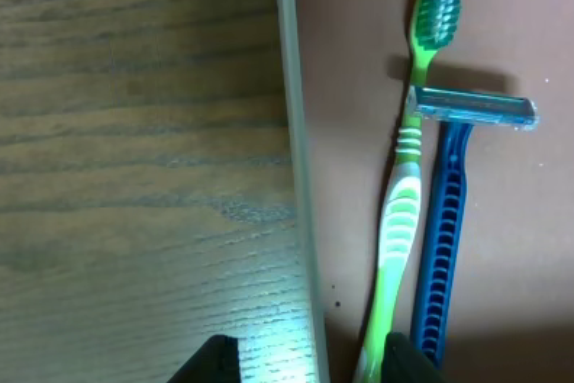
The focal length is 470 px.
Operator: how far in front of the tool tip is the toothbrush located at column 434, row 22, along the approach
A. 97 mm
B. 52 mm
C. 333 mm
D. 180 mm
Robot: A
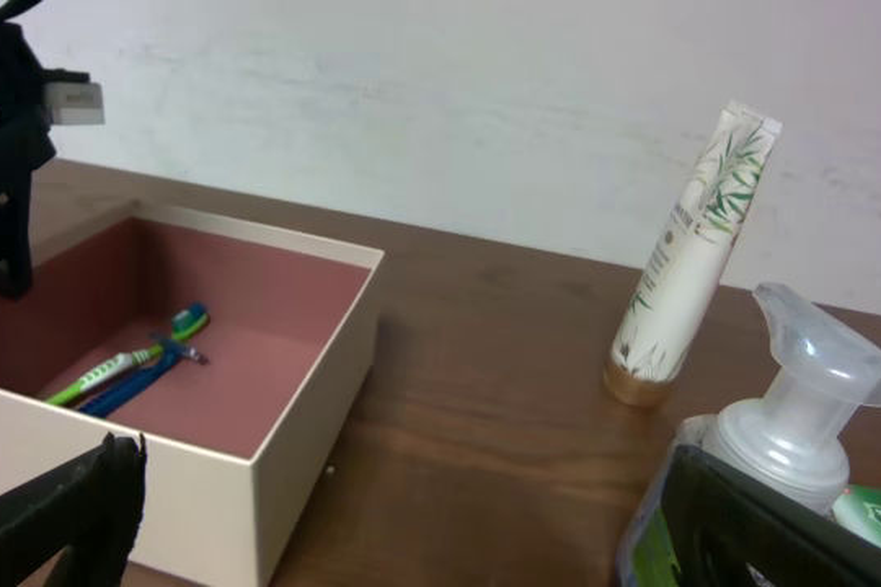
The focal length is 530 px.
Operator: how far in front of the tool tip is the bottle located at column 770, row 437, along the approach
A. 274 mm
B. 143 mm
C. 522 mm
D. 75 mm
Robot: D
